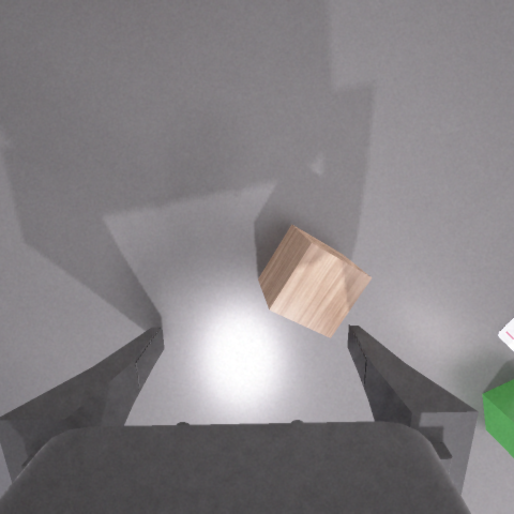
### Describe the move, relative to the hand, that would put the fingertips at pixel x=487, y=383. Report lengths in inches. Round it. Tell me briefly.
About 7 in right, 3 in down and 2 in forward.

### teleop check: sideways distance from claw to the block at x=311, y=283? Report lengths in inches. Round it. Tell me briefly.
Around 1 in right.

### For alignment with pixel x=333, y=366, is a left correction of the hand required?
No

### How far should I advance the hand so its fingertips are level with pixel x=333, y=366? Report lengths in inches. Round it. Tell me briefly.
1 in more.

